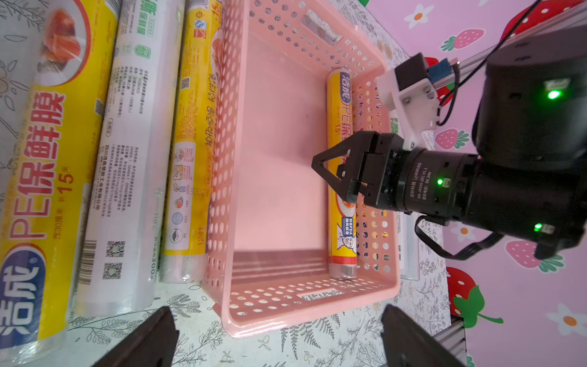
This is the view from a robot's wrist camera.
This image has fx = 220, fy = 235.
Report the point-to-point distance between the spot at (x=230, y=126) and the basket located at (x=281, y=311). 15.4 cm.
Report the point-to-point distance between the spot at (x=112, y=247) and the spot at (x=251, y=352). 18.3 cm.
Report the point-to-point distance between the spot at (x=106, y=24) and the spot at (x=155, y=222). 15.3 cm.
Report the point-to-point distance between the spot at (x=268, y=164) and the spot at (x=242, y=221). 7.8 cm.
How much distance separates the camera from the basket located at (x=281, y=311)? 18.2 cm.
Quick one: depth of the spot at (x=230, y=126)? 18.3 cm.
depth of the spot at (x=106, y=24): 16.8 cm.
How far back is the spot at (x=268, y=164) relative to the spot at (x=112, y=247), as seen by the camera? 14.6 cm.
